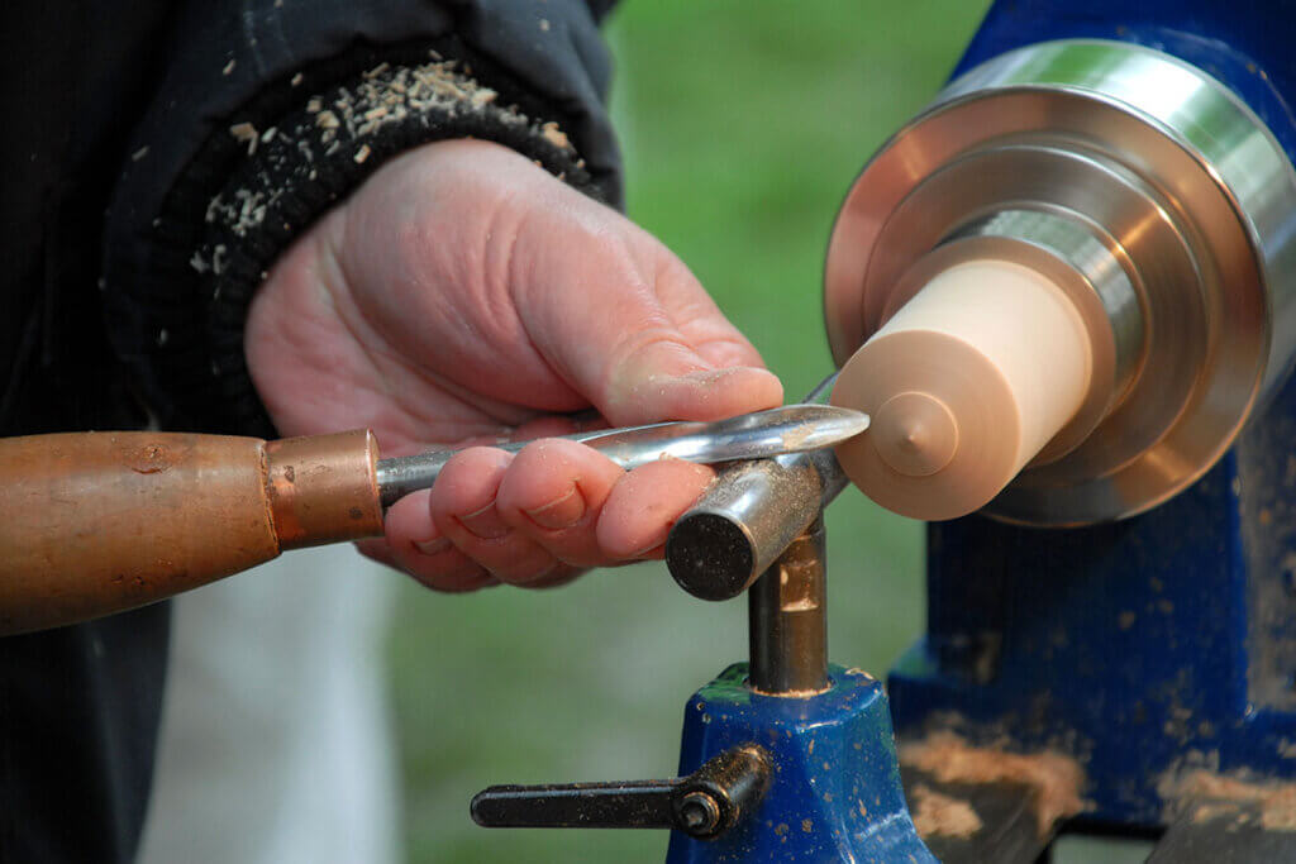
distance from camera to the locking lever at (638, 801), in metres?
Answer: 0.488 m.
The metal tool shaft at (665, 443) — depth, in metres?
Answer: 0.506 m.
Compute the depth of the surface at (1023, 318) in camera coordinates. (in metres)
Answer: 0.507 m.
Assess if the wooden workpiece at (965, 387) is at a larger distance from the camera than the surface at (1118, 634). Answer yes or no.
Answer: No.
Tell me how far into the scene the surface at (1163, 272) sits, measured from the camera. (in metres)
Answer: 0.534 m.
